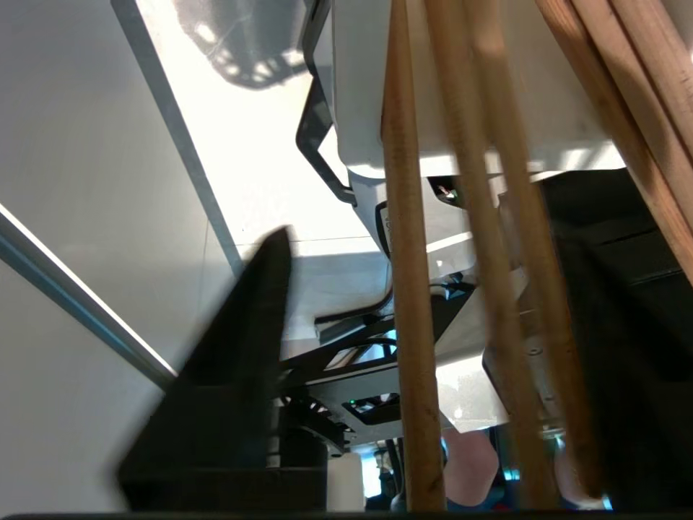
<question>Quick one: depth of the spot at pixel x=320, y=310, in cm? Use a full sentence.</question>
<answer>The distance between the lens and the spot at pixel x=320, y=310 is 142.2 cm.</answer>
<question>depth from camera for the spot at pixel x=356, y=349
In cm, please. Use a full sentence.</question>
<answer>The distance from the camera to the spot at pixel x=356, y=349 comes out to 39.1 cm.</answer>
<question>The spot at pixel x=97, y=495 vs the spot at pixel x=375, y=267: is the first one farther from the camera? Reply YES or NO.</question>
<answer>NO</answer>
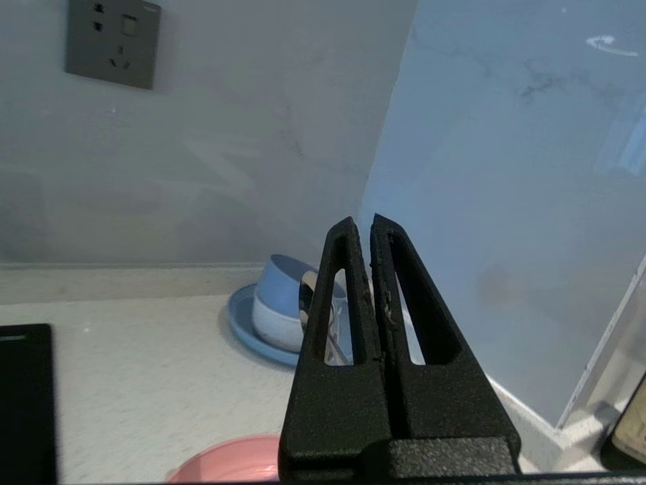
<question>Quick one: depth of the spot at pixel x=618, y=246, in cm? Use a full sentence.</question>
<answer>The distance between the lens and the spot at pixel x=618, y=246 is 36.8 cm.</answer>
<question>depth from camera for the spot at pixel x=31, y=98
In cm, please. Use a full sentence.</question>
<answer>The distance from the camera to the spot at pixel x=31, y=98 comes out to 46.1 cm.</answer>
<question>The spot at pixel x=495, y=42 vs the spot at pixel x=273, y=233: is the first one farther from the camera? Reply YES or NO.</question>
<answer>NO</answer>
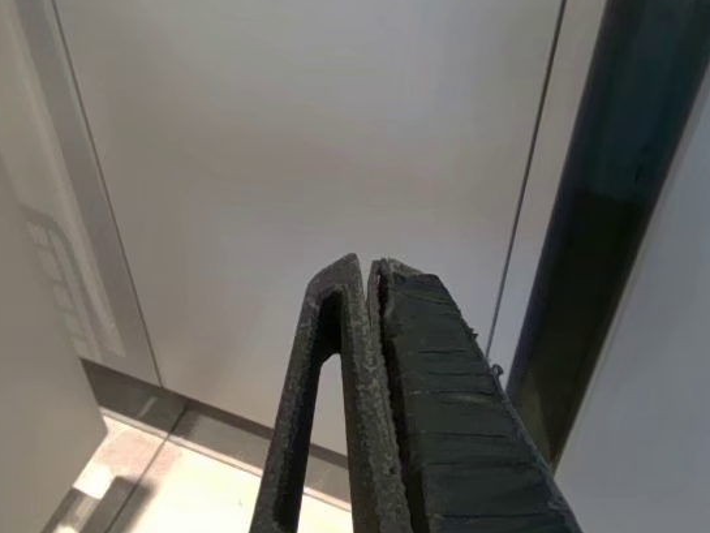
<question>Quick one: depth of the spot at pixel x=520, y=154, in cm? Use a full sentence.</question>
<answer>The distance between the lens and the spot at pixel x=520, y=154 is 51.5 cm.</answer>
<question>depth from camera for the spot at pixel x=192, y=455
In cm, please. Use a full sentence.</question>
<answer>The distance from the camera to the spot at pixel x=192, y=455 comes out to 92.3 cm.</answer>
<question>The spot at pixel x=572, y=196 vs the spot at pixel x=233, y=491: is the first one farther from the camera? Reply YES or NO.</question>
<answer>NO</answer>
